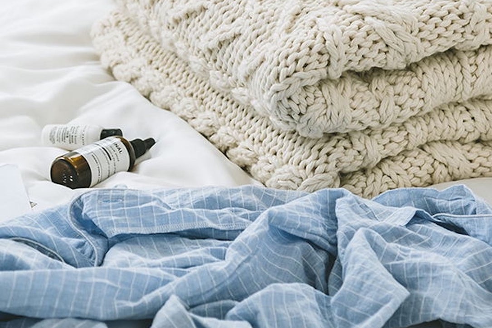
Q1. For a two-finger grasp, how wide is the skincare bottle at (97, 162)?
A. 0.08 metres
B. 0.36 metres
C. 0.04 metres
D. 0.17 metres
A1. C

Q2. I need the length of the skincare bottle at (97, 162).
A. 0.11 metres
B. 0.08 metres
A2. A

